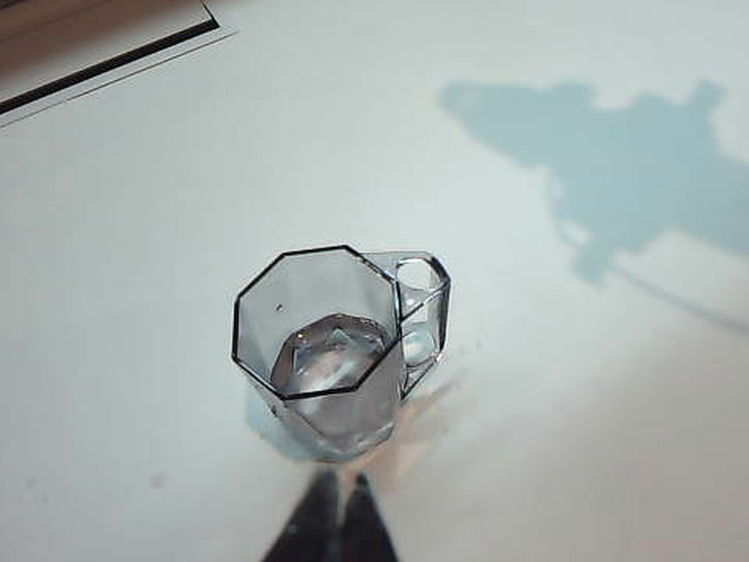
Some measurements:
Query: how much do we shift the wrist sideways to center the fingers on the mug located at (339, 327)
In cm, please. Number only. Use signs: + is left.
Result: 3.5
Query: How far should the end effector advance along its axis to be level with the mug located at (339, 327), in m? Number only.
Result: 0.260
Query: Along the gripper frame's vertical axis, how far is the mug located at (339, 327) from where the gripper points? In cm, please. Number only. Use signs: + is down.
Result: 17.3
